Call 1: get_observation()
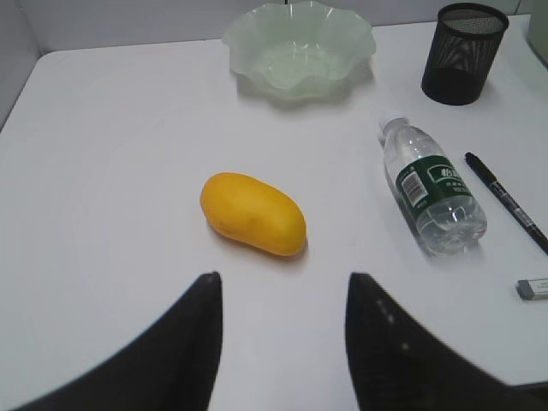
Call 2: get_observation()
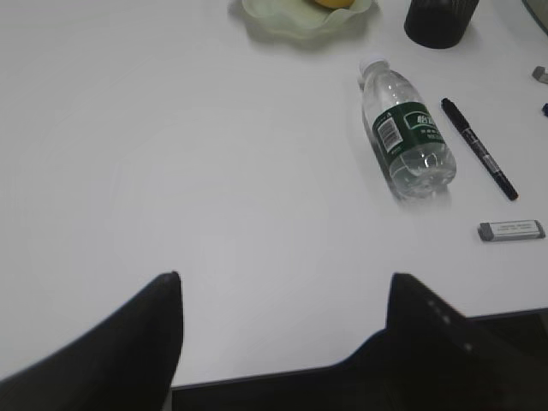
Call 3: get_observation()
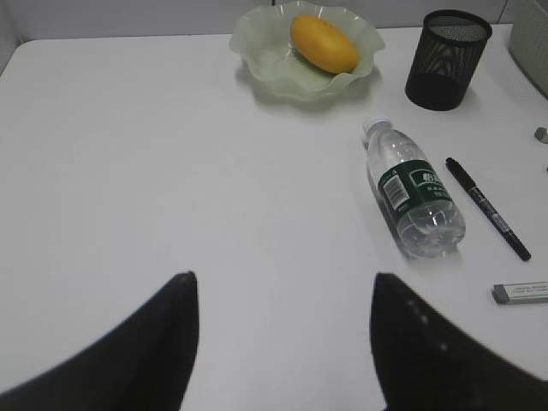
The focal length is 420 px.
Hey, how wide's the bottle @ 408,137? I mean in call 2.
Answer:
7.2 centimetres.
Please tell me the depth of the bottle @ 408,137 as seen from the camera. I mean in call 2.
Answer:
40.1 centimetres.
